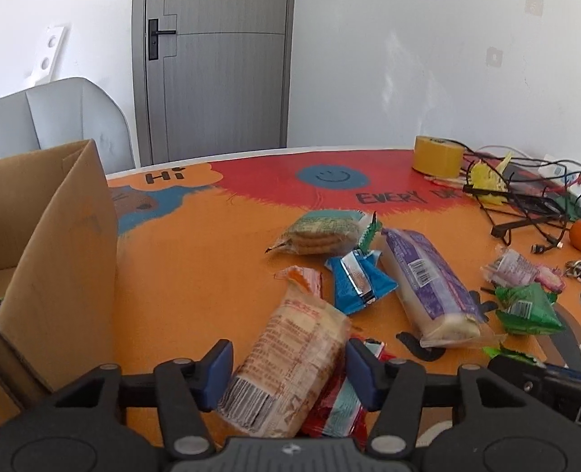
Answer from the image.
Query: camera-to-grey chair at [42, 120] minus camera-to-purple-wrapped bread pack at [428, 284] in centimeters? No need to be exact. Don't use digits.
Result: Forty-five centimetres
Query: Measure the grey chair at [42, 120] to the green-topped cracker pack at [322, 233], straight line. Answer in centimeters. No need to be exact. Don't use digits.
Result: Eighty-two centimetres
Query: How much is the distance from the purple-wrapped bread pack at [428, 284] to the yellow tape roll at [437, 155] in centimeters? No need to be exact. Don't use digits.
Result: Thirty-two centimetres
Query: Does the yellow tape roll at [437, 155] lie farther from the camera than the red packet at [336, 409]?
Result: Yes
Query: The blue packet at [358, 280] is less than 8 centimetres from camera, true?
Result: No
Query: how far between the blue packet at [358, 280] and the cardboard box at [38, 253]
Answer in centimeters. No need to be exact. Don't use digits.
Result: Eighteen centimetres
